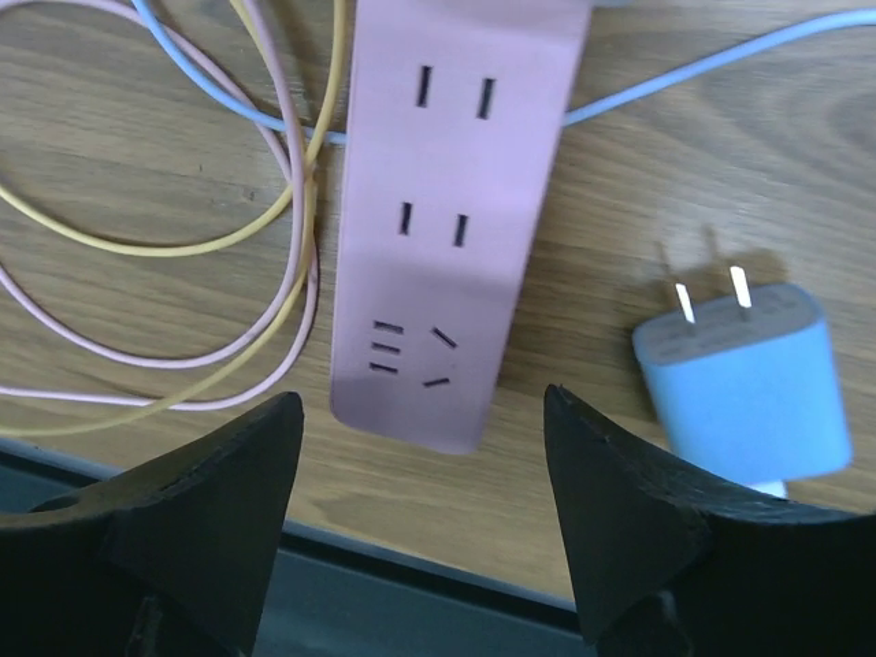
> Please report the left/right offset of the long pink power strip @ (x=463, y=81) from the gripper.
right: 10 millimetres
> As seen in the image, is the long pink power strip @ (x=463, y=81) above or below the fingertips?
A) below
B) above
B
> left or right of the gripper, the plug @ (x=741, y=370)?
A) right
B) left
A
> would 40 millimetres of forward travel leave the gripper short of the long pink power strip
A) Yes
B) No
B
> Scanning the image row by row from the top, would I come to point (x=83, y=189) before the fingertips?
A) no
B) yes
B
